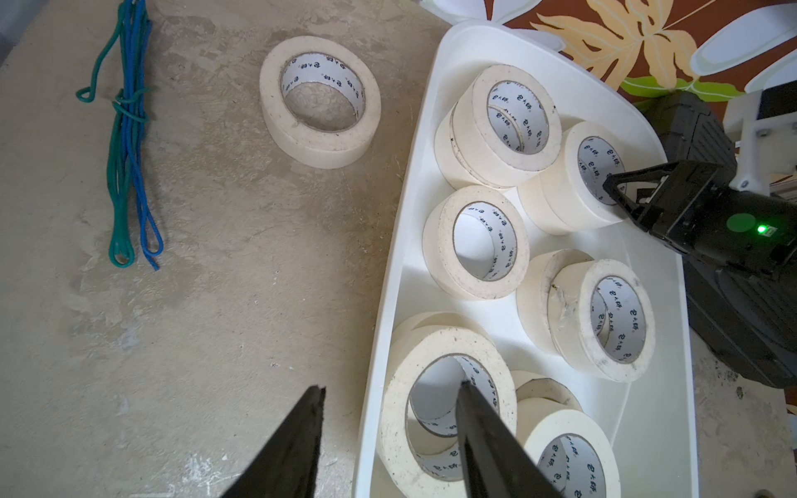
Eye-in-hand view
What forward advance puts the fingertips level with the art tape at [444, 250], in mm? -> 179 millimetres
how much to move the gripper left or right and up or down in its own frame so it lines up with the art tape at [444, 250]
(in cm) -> 4.8 centimetres to the right, 4.0 centimetres down
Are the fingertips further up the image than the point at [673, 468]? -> yes
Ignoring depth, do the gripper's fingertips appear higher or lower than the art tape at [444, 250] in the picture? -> lower
